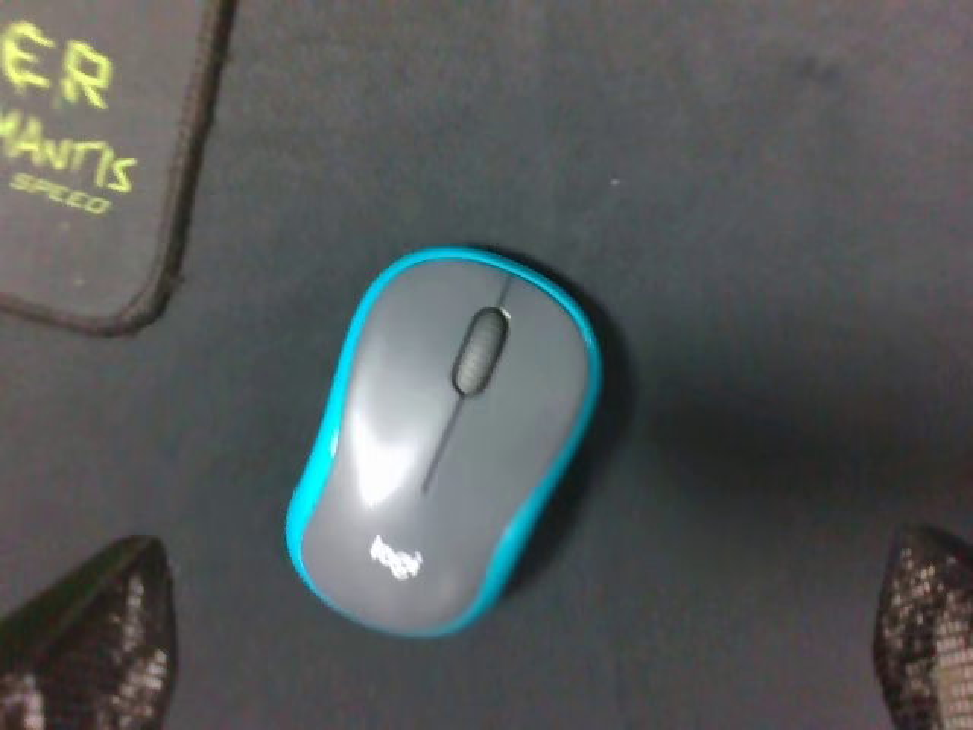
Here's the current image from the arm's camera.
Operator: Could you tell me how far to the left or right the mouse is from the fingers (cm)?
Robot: left by 0.8 cm
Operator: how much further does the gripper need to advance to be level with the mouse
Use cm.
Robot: about 8.7 cm
